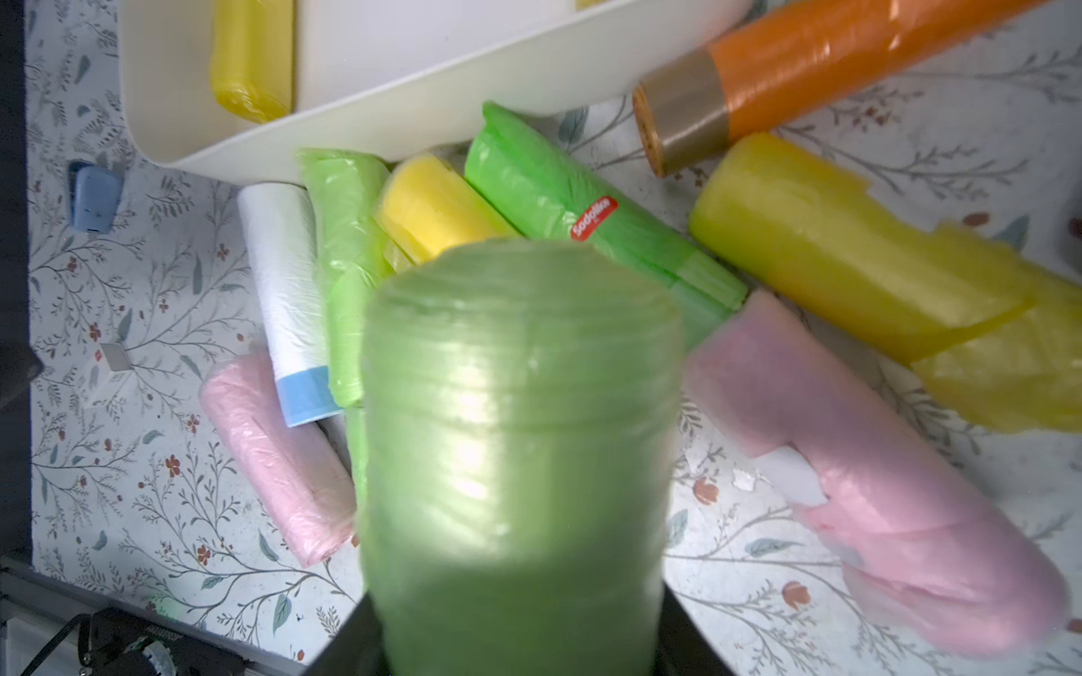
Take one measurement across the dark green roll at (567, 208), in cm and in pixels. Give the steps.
True size ≈ 14.2 cm
Endpoints: (474, 141), (722, 322)
Size in the image = √((722 − 474)² + (322 − 141)²) = 307 px
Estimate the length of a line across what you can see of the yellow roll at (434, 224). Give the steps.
True size ≈ 4.8 cm
Endpoints: (405, 254), (472, 188)
Size in the image = √((472 − 405)² + (254 − 188)²) = 94 px
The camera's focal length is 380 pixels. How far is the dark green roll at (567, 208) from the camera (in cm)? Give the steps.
Depth = focal length × true size / size in the image = 380 × 14.2 / 307 = 17.6 cm
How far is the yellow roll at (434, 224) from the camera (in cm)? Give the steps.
Depth = focal length × true size / size in the image = 380 × 4.8 / 94 = 19.4 cm
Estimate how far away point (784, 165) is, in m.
0.150
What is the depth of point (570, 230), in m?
0.179
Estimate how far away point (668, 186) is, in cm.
20.2
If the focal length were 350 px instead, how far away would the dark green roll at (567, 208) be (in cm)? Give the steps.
Depth = focal length × true size / size in the image = 350 × 14.2 / 307 = 16.2 cm
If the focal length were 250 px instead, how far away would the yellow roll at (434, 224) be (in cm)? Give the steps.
Depth = focal length × true size / size in the image = 250 × 4.8 / 94 = 12.8 cm
